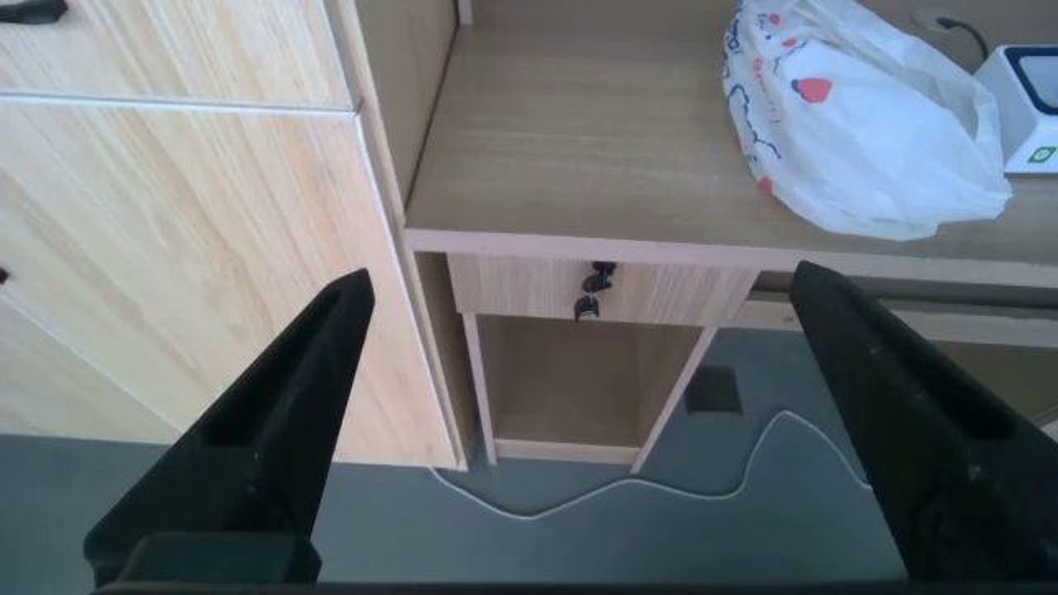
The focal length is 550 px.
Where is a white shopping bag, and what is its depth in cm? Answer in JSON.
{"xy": [862, 108], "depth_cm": 40.6}
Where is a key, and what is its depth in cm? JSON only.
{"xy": [594, 285], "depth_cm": 50.6}
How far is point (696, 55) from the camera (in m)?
0.609
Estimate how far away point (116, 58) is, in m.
0.354
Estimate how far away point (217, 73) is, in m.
0.357
